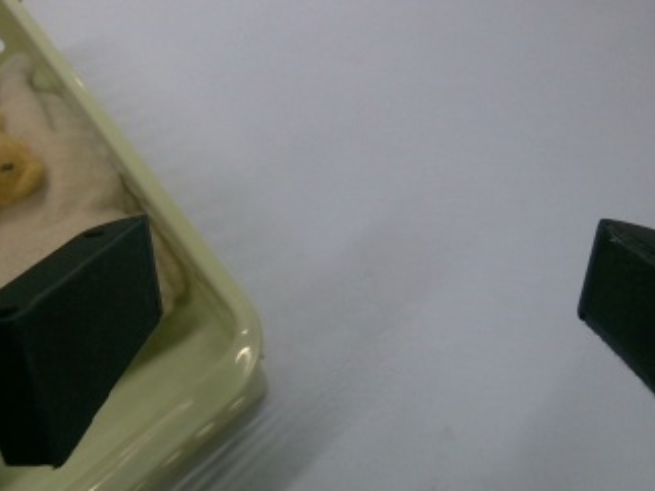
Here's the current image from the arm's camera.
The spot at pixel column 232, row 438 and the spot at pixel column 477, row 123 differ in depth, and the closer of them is the spot at pixel column 232, row 438.
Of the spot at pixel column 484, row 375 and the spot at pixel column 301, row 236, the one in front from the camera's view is the spot at pixel column 484, row 375.
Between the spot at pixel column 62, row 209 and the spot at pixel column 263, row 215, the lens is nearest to the spot at pixel column 62, row 209.
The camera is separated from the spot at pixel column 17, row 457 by 6.3 centimeters.
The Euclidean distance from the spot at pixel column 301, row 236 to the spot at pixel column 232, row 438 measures 10.0 centimeters.
